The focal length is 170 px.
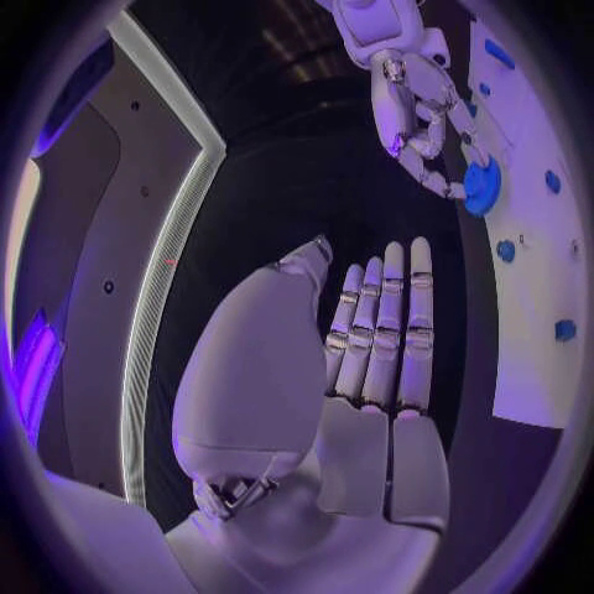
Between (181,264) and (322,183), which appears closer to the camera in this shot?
(322,183)

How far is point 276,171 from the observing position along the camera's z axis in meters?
0.904

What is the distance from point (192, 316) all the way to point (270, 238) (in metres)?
0.598

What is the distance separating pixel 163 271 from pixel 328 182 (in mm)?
1304

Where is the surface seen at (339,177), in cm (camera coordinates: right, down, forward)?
(20.0, -46.9, 72.7)

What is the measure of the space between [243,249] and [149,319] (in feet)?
3.223

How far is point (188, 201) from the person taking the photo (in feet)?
3.750

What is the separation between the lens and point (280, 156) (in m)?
0.933

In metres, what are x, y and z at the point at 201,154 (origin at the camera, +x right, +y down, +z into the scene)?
(-0.909, -1.061, 1.178)

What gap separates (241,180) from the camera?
1026 millimetres

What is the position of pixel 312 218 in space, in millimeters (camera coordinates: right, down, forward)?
(61, -285, 726)

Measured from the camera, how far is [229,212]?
978 mm

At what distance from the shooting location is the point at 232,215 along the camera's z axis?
0.956 m

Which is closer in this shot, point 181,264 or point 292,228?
point 292,228

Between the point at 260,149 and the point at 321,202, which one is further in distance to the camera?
the point at 260,149

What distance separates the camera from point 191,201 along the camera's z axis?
3.790 feet

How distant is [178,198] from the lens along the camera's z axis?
1095 mm

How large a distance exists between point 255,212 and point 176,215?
814 mm

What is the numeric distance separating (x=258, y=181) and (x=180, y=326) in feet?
2.946

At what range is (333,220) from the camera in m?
0.684

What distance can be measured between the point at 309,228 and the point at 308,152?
1.495 ft
